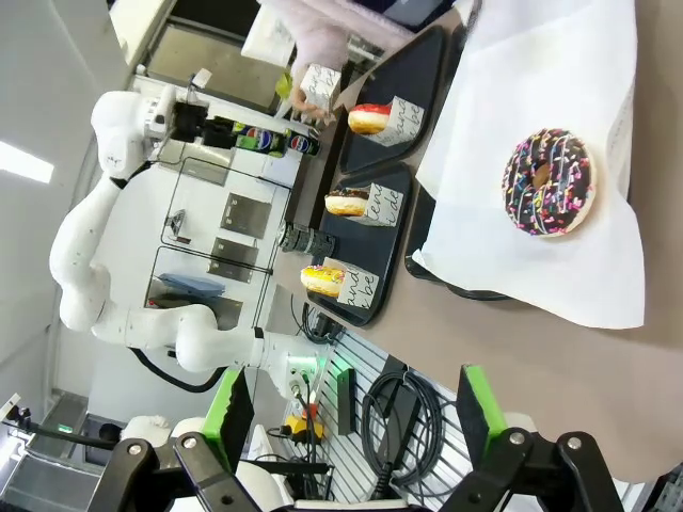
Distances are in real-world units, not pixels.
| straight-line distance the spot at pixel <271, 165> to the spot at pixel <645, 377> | 155.8 inches |
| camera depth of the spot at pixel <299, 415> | 40.9 inches |
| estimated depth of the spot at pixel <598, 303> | 9.2 inches |
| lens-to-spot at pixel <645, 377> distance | 7.8 inches |
